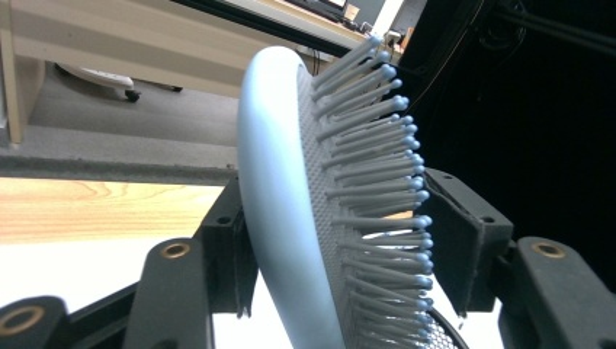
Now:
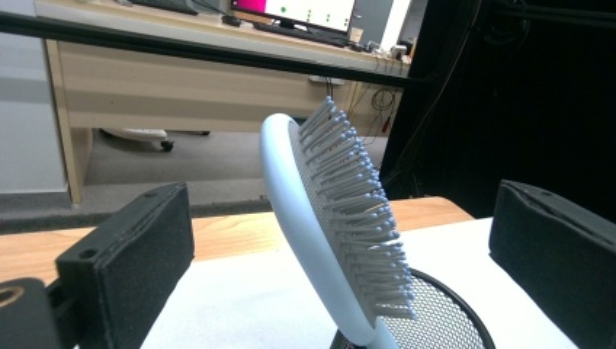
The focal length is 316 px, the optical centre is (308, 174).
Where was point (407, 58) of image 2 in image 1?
[399, 47]
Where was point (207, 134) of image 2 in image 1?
[178, 90]
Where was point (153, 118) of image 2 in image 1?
[118, 62]
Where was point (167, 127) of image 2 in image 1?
[133, 75]
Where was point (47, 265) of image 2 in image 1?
out of view
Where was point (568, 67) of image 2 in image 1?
[553, 84]
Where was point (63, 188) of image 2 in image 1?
[1, 124]
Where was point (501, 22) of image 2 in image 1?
[499, 27]
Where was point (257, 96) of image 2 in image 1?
[239, 58]
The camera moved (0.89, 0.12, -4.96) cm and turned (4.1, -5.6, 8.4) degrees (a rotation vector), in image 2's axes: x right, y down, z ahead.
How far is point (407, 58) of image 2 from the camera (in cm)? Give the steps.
Same point in image 1: (399, 47)
Lens distortion: small
With the camera's turn undone = (399, 47) rotated by (-4.1, 5.6, -8.4) degrees = (412, 55)
Disparity in x = 412 - 407 = 5 px, too small to triangulate
Depth ≈ 162.3 cm
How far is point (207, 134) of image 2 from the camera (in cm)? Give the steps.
Same point in image 1: (178, 90)
Lens distortion: small
With the camera's turn undone = (178, 90) rotated by (-4.1, 5.6, -8.4) degrees = (206, 133)
Disparity in x = 206 - 207 = -1 px, too small to triangulate
Depth ≈ 204.8 cm
